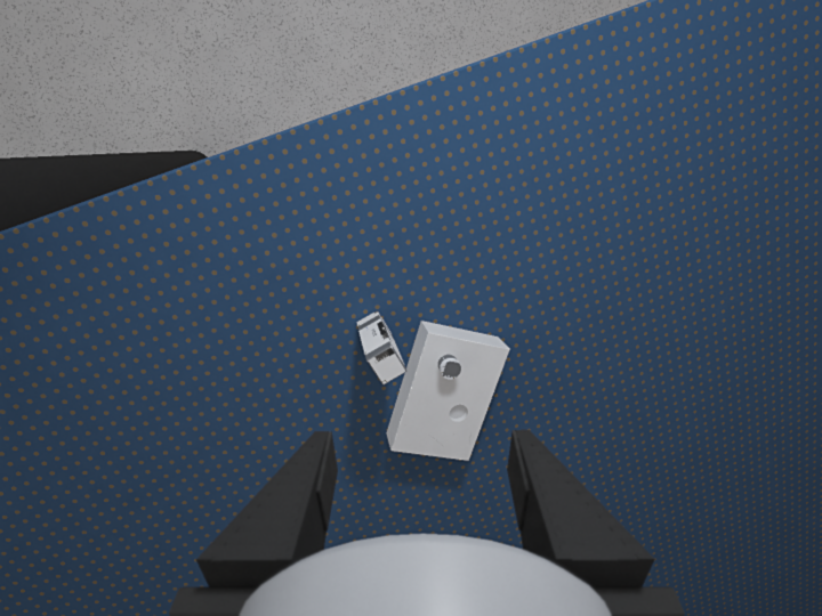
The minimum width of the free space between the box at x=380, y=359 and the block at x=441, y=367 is 0.9 in.
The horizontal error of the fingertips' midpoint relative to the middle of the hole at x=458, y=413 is 5.6 in.
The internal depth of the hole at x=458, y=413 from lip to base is 0.2 in.
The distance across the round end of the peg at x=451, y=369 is 0.6 in.
